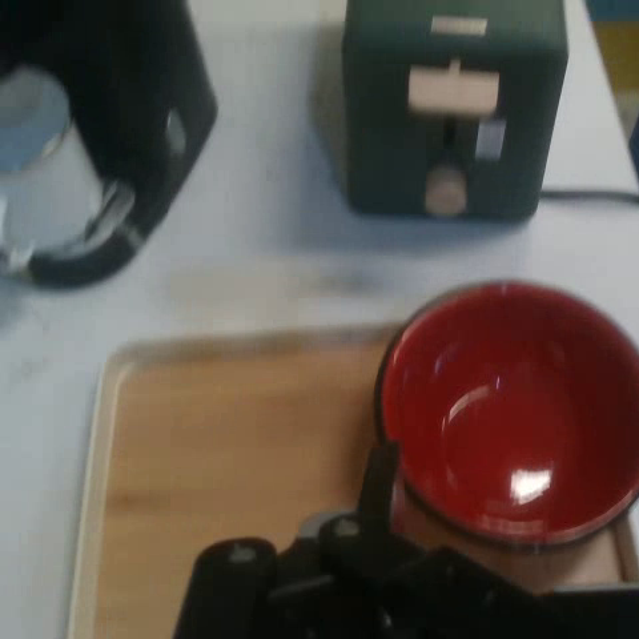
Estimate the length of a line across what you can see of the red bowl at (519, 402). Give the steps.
True size ≈ 14.8 cm
Edge pixels: (463, 291), (580, 537)
Size in pixels = √((580 − 463)² + (537 − 291)²) = 272 px
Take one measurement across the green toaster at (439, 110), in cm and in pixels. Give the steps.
True size ≈ 12.5 cm
Edge pixels: (346, 110), (557, 110)
Size in pixels = 557 − 346 = 211 px
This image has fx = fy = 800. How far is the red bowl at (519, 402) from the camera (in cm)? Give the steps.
Distance from the camera = focal length × true size / size in pixels = 800 × 14.8 / 272 = 43.5 cm
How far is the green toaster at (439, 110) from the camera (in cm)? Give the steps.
Distance from the camera = focal length × true size / size in pixels = 800 × 12.5 / 211 = 47.4 cm
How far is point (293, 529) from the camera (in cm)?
44.8
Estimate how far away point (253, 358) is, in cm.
50.4
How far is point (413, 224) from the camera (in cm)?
56.9
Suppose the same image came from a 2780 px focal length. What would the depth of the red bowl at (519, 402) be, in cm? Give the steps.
Distance from the camera = focal length × true size / size in pixels = 2780 × 14.8 / 272 = 151.3 cm
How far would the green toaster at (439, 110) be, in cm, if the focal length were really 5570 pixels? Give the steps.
Distance from the camera = focal length × true size / size in pixels = 5570 × 12.5 / 211 = 330.0 cm
